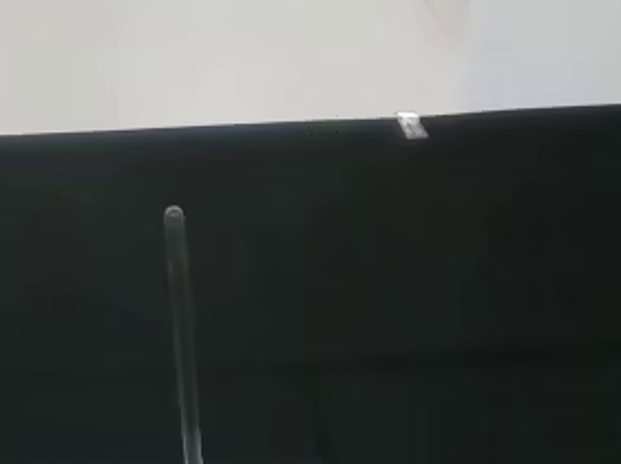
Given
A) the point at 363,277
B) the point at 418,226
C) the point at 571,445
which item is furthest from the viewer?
the point at 418,226

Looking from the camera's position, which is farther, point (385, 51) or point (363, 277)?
point (385, 51)

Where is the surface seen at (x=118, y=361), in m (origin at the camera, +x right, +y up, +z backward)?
(-0.126, -0.085, -0.876)

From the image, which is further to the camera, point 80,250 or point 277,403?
point 80,250

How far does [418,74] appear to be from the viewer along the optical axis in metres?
2.88

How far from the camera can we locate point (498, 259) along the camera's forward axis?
1.01m

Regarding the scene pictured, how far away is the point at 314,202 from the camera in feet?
3.50

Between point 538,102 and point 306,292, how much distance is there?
2.780ft

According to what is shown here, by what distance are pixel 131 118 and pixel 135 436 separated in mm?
1898

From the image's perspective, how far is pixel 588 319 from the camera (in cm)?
95.3

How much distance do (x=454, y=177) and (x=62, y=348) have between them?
379 millimetres

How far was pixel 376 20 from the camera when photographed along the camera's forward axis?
3099 millimetres

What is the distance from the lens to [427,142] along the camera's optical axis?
1.16m

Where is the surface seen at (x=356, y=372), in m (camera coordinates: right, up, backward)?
(0.030, -0.092, -0.884)

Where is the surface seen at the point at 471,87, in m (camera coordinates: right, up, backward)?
(0.223, 0.202, -1.942)

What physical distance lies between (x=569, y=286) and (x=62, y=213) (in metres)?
0.38

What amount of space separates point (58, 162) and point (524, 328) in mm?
404

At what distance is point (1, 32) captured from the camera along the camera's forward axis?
297.5cm

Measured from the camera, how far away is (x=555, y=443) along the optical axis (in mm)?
838

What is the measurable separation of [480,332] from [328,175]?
0.23m

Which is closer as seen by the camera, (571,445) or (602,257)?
(571,445)

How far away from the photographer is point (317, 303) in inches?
37.28

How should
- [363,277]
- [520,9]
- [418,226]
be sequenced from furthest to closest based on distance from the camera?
[520,9]
[418,226]
[363,277]
